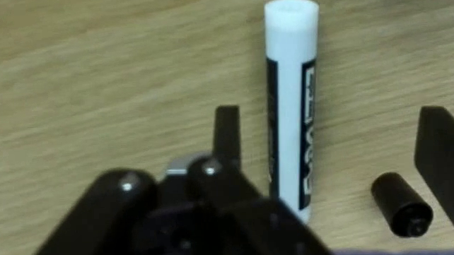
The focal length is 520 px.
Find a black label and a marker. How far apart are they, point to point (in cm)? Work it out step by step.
Black label: at (309, 69), depth ~ 18.1 cm
Marker: at (290, 13), depth ~ 17.1 cm
Gap across the image ~ 2.0 cm
Depth gap = 18.1 - 17.1 = 1.0 cm
Straight-line distance = sqrt(gap across the image**2 + depth gap**2) = sqrt(2.0**2 + 1.0**2) = 2.2 cm
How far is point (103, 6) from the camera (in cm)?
17.6
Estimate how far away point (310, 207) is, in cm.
21.1
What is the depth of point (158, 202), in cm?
11.7
